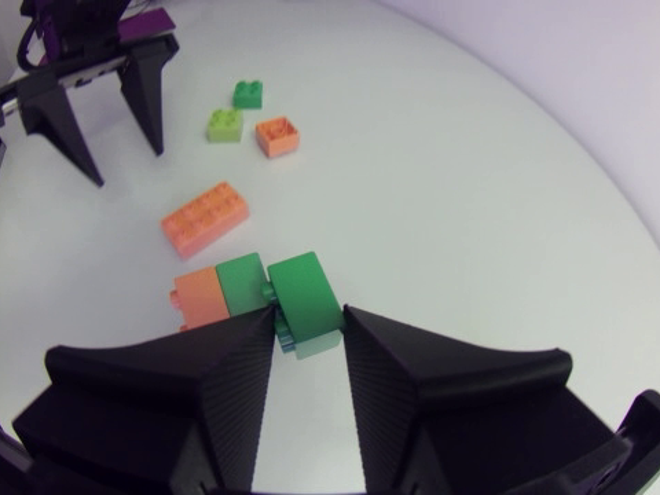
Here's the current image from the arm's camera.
[request] Does the point at (268, 238) appear deeper in the image than the point at (187, 109)?
[reply] nope
[request] Report the point-to-point distance between the point at (107, 208) and the point at (268, 238). No need to be exact. Reply in plain English.
[reply] I'd say 154 mm.
[request] Can you tell how much farther the camera is from the point at (107, 208) than from the point at (124, 54)? No need to be exact. Reply in plain English.
[reply] 65 mm more distance.
